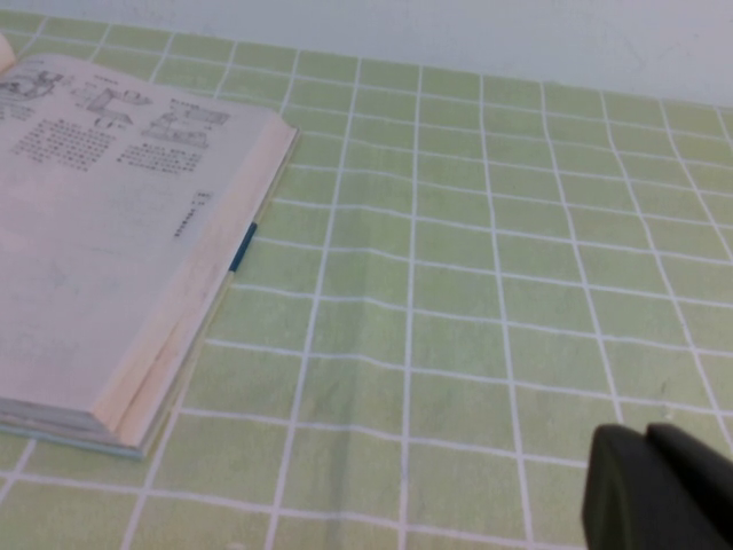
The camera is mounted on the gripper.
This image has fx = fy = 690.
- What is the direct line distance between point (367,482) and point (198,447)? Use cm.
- 6.8 cm
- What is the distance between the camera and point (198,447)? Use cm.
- 27.5 cm
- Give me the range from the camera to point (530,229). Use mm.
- 416 mm
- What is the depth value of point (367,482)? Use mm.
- 273 mm
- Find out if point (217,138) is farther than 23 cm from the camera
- yes
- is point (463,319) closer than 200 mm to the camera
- no
